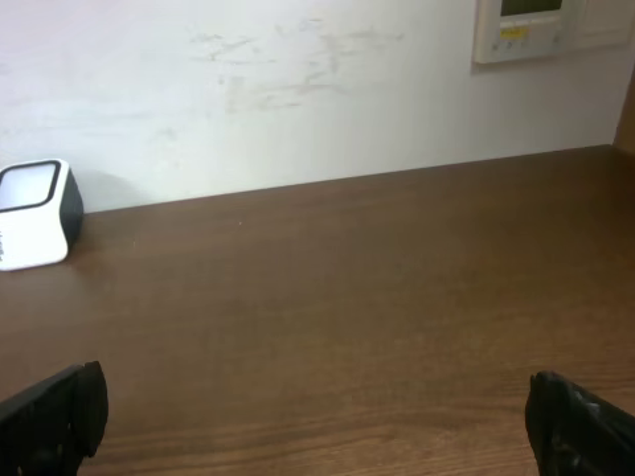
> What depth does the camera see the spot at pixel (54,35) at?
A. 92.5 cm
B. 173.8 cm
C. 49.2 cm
C. 49.2 cm
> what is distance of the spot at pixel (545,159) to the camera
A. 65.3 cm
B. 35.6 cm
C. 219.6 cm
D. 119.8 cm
A. 65.3 cm
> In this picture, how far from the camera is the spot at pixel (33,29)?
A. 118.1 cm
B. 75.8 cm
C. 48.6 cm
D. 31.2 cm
C. 48.6 cm
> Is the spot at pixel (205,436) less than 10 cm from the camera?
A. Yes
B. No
B. No
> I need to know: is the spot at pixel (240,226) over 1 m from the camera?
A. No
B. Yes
A. No
